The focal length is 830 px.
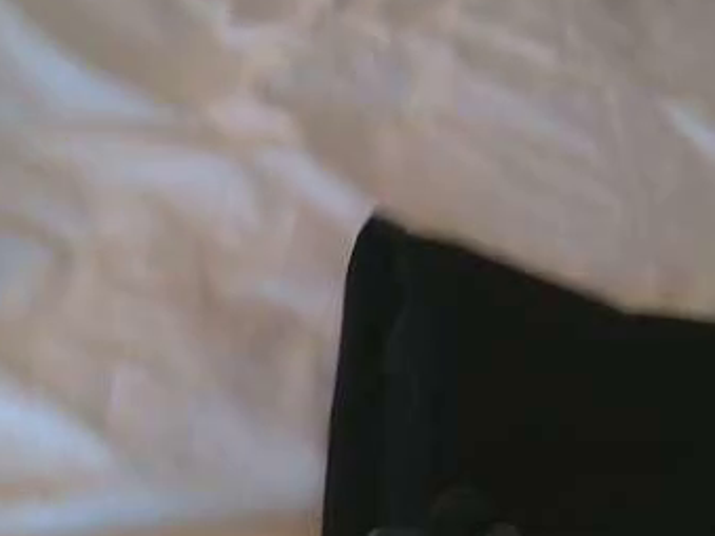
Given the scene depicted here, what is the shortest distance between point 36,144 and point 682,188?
1.158ft

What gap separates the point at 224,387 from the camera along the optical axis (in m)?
0.295

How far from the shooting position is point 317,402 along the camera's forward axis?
301 millimetres

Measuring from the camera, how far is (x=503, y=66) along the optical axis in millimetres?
548

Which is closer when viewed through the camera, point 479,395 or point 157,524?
point 157,524

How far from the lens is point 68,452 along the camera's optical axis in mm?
258

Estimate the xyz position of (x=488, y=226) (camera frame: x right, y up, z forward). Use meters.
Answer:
(0.065, 0.019, 0.413)

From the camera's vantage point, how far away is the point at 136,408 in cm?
27.8

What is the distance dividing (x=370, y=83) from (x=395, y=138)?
2.13 inches

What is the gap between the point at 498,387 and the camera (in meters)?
0.302

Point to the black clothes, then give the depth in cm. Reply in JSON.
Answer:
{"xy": [688, 469], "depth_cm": 29.6}

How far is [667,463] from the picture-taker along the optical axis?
0.971 ft

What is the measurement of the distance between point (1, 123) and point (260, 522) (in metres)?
0.216

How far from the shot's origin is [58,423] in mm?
266

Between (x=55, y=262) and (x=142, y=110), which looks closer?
(x=55, y=262)

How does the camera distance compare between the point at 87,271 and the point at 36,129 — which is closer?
the point at 87,271

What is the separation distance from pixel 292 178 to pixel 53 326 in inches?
5.54

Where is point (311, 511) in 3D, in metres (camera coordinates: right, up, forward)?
(-0.015, -0.079, 0.265)
